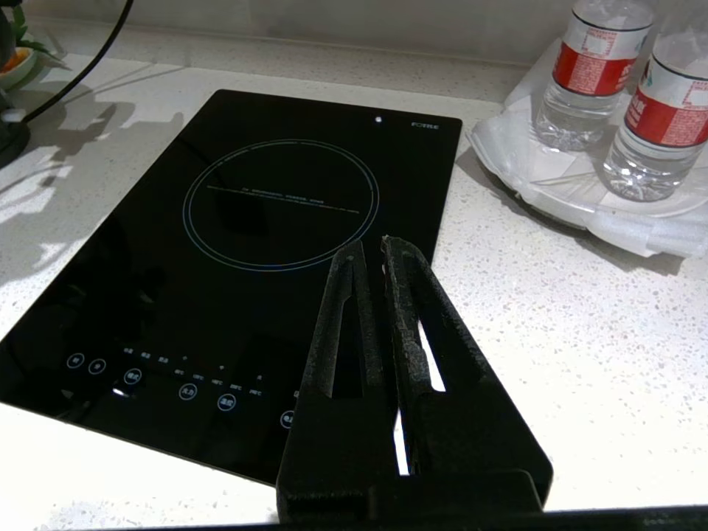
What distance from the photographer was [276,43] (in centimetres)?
60.5

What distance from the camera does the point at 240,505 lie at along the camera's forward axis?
0.288 metres

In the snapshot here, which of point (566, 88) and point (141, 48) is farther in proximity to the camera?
point (141, 48)

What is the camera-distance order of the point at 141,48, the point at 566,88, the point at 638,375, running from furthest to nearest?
1. the point at 141,48
2. the point at 566,88
3. the point at 638,375

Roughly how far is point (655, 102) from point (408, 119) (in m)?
0.250

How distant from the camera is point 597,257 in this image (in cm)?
41.5

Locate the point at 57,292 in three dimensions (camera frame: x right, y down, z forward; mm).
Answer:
(-251, 23, 393)

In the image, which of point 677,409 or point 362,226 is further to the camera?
point 362,226

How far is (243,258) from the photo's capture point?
41.1cm

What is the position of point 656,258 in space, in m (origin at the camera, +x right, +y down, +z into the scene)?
(0.262, -0.006, 0.416)

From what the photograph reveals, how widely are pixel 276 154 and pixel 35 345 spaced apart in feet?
0.934

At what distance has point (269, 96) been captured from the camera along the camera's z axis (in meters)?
0.580

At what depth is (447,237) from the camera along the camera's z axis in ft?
1.411

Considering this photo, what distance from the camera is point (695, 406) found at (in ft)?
1.078

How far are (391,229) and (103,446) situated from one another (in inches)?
11.01

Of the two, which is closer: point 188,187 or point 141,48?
point 188,187

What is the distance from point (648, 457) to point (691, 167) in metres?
0.242

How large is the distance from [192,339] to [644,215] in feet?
1.245

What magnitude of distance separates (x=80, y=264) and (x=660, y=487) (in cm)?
46.8

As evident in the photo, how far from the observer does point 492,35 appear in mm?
532

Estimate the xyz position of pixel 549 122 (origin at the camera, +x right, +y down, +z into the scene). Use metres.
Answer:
(0.183, -0.134, 0.449)

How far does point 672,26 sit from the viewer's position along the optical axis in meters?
0.343

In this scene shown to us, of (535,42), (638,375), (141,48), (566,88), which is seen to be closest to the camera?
(638,375)
